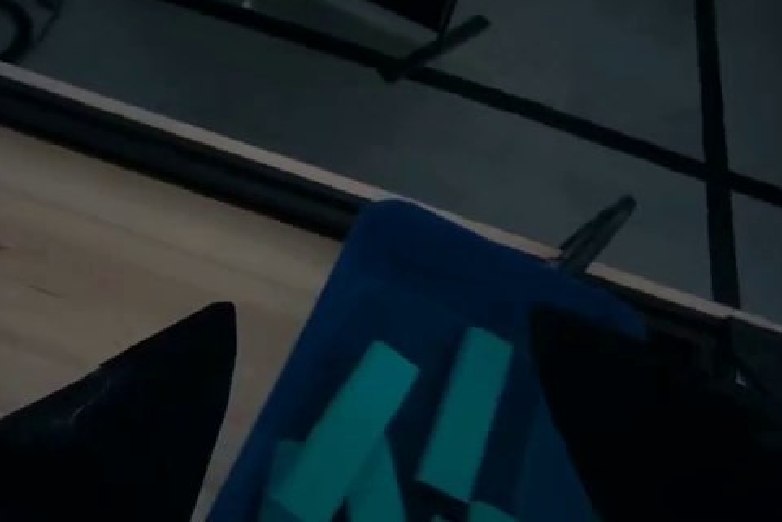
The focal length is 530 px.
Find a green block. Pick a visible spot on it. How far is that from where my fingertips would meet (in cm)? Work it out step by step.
Where the fingertips would meet: pixel (387, 322), depth ≈ 10.9 cm
Green block: pixel (452, 457), depth ≈ 22.7 cm
Forward = object depth - fingertip depth = 22.7 - 10.9 = 11.8 cm
Right of the fingertips ≈ 3.9 cm
Down from the fingertips ≈ 7.8 cm
Straight-line distance = √(forward² + right² + down²) = √(11.8² + 3.9² + 7.8²) = 14.7 cm
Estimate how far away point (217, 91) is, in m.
1.416
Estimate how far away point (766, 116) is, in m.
1.663
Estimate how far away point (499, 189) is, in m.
1.380
